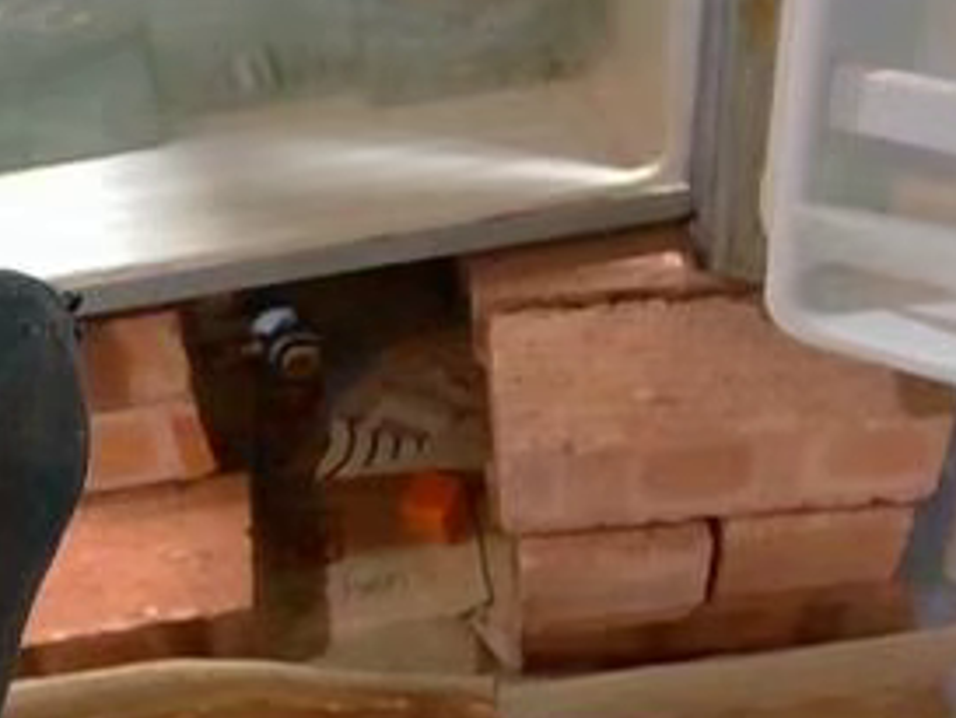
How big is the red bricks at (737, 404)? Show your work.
Real size ≈ 20.3 cm
Endpoints: (488, 425), (931, 388)
Apparent size = √((931 − 488)² + (425 − 388)²) = 445 px
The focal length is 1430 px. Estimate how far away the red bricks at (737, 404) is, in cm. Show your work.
Depth = focal length × real size / apparent size = 1430 × 20.3 / 445 = 65.2 cm
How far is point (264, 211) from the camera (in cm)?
69.0
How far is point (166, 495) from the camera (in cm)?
78.4
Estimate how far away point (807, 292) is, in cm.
53.9
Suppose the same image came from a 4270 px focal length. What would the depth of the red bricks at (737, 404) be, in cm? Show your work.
Depth = focal length × real size / apparent size = 4270 × 20.3 / 445 = 194.8 cm
